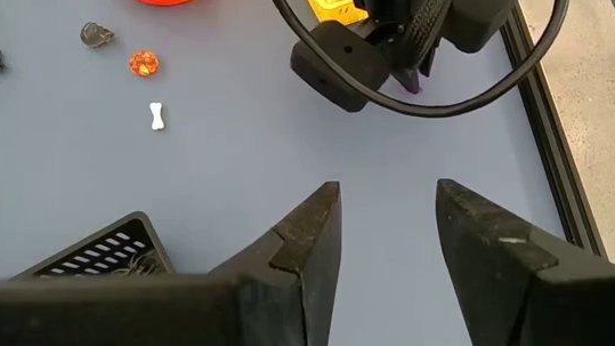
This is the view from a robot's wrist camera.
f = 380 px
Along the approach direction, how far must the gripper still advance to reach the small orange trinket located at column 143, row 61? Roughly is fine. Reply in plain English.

Along the gripper's pointing direction, the small orange trinket located at column 143, row 61 lies ahead of the fingertips by 24 centimetres.

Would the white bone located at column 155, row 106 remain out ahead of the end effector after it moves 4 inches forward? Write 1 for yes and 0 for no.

1

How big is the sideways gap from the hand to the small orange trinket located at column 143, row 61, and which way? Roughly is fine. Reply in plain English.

The horizontal offset in the image from the tool tip to the small orange trinket located at column 143, row 61 is 20 centimetres left.

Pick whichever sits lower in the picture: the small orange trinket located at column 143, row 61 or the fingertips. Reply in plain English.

In the picture, the fingertips appear lower than the small orange trinket located at column 143, row 61.

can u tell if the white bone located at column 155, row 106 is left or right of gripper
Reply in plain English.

With the gripper as reference, the white bone located at column 155, row 106 sits to the left.

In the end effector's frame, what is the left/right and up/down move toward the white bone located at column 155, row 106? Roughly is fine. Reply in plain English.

The in-plane displacement from the gripper axis to the white bone located at column 155, row 106 amounts to 18 centimetres left and 3 centimetres down.

